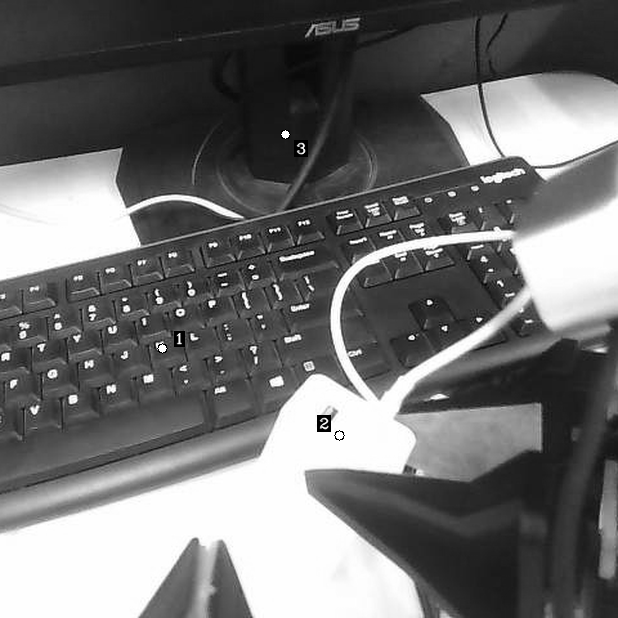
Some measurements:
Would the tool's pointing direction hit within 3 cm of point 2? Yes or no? No
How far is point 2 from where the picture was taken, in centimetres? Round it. 20 cm
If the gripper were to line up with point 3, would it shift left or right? Right
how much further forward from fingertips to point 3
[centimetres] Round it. 35 cm
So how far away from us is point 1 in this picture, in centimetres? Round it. 31 cm
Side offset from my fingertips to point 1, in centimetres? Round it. 5 cm left
